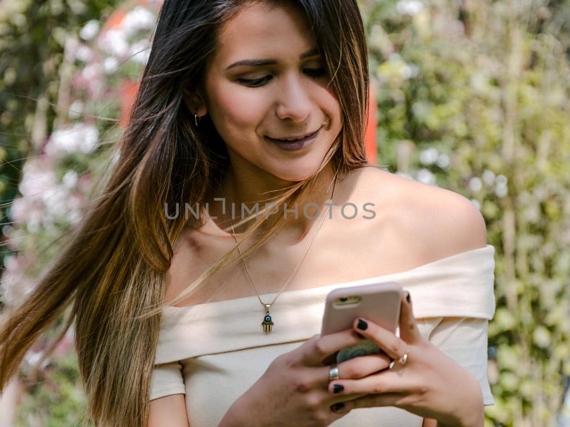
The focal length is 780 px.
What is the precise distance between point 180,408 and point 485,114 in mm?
2695

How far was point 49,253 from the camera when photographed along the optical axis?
2.30 metres

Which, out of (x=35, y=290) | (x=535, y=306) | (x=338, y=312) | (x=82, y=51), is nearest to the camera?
(x=338, y=312)

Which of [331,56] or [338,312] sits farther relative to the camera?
[331,56]

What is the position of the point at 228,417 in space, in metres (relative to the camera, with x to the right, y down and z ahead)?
(-0.11, 0.39, 1.50)

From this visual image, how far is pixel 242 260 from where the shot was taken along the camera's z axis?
6.31 feet

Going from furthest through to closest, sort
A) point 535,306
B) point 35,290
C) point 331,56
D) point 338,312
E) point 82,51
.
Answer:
point 82,51 > point 535,306 > point 35,290 > point 331,56 > point 338,312

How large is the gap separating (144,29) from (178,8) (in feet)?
7.75

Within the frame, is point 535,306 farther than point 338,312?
Yes

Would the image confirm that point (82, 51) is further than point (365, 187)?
Yes

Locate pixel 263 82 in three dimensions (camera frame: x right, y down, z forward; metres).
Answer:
(-0.05, -0.28, 1.67)

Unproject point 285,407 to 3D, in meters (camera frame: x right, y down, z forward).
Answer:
(0.00, 0.33, 1.34)

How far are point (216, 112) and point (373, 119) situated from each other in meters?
1.94

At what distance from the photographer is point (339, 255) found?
6.06 ft

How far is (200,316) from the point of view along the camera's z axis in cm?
184

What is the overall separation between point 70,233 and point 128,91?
81 centimetres

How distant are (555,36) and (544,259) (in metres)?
1.24

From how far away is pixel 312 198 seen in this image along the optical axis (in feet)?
6.31

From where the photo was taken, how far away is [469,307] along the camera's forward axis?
1729mm

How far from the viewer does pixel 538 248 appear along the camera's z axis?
379 cm

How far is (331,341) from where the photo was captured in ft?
4.02

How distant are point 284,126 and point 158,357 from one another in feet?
2.04

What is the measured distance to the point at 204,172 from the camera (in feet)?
6.61
